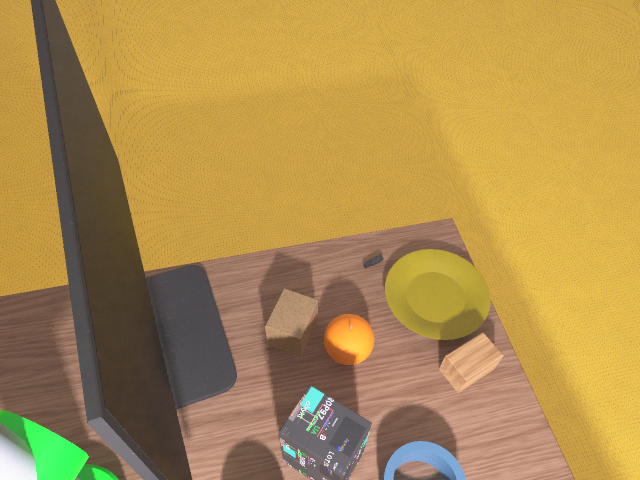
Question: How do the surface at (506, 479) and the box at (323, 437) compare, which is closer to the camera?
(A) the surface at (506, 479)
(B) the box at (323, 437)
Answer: (B)

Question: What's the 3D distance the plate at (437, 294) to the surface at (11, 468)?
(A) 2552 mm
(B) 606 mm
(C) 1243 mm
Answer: (B)

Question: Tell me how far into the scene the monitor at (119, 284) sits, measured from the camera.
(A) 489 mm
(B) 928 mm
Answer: (A)

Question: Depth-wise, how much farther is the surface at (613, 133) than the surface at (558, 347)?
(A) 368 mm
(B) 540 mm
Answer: (B)

